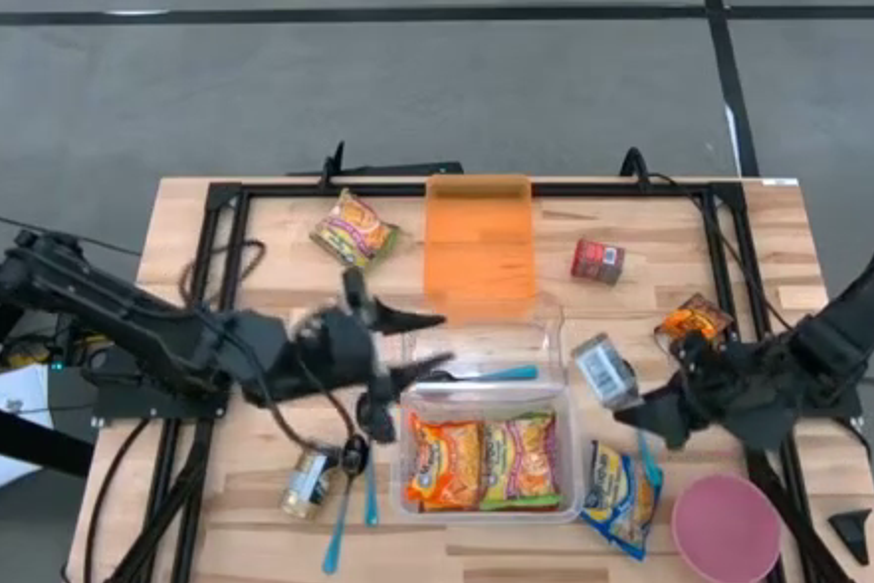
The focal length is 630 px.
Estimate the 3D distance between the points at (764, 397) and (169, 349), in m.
0.585
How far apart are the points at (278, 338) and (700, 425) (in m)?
0.477
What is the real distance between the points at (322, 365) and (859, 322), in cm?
55.0
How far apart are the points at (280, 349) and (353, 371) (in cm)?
7.2
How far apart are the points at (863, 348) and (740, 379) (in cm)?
12.3
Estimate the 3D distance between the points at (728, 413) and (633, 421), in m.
0.108
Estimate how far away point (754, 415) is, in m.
0.614
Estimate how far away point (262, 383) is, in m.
0.574
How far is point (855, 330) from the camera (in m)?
0.647
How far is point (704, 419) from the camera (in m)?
0.716
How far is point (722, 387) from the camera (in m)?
0.703
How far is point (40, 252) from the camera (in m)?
0.693
